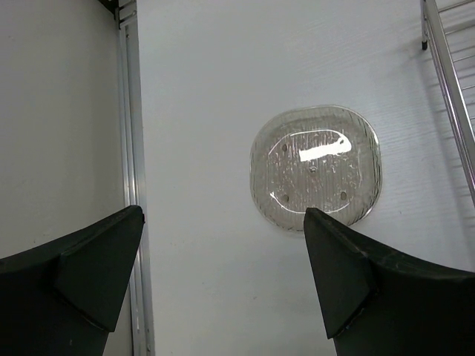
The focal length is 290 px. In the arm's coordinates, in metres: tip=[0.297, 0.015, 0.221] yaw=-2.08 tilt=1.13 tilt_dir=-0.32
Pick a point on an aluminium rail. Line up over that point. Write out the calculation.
Aluminium rail: pixel (131, 148)
Where the gripper would land: (296, 229)
Offset right in the picture: about -0.282 m
Offset up in the picture: about 0.144 m
Picture right, in the arm's axes = (cos(yaw), sin(yaw)) = (cos(-2.08), sin(-2.08)) = (-0.487, -0.873)
Picture up, in the arm's axes = (-sin(yaw), cos(yaw)) = (0.873, -0.487)
Move = offset right * picture right + offset up * picture up = -0.282 * (-0.487, -0.873) + 0.144 * (0.873, -0.487) = (0.263, 0.176) m
New position = tip + move = (0.297, 0.015) + (0.263, 0.176) = (0.560, 0.191) m
Length of the move = sqrt(0.263^2 + 0.176^2) = 0.316 m
Lined up before moving (within 0.02 m)? 0.316 >= 0.02, so no
